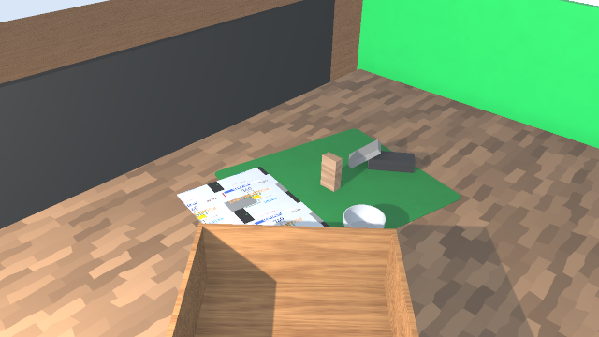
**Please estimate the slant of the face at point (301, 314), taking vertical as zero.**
About 90°.

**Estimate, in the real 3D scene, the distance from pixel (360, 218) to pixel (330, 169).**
About 13.6 centimetres.

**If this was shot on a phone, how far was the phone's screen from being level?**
About 58°.

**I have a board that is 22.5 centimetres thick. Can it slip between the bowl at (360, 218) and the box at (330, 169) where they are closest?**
No.

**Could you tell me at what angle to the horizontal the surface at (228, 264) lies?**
About 90°.

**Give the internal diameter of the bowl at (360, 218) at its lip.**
About 7.8 centimetres.

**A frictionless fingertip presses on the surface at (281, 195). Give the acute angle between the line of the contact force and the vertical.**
About 0°.

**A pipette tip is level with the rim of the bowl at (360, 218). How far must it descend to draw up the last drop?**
About 3.2 centimetres.

